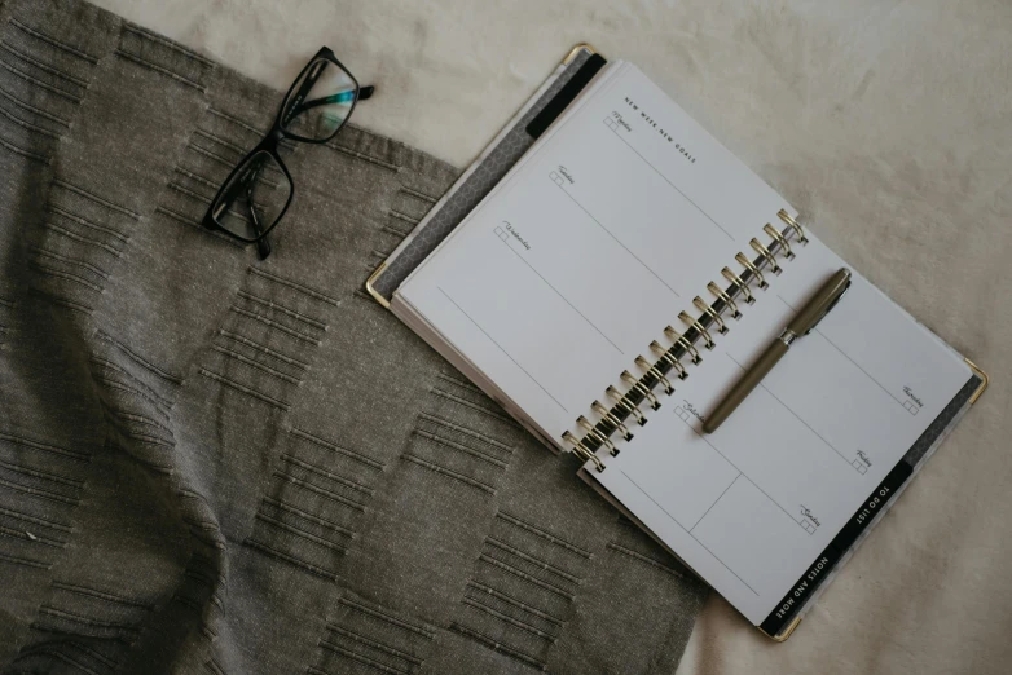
<question>how wide would u say the pen barrel seen at column 746, row 384 is</question>
<answer>1.1 cm.</answer>
<question>how wide would u say the spiral notebook seen at column 671, row 335 is
a) 21.3 cm
b) 46.6 cm
c) 102.1 cm</question>
<answer>a</answer>
<question>How far into the scene is the eyeglasses seen at column 265, row 166, counting from the camera?
a) 44.3 cm
b) 28.8 cm
c) 18.7 cm
d) 68.2 cm</question>
<answer>d</answer>
<question>The eyeglasses seen at column 265, row 166 is bigger or the black edge strip on notebook seen at column 861, row 517 is bigger?
a) the eyeglasses
b) the black edge strip on notebook</question>
<answer>b</answer>
<question>Estimate how far from the lens the notebook cover seen at column 485, row 171 is.
a) 68.7 cm
b) 31.7 cm</question>
<answer>a</answer>
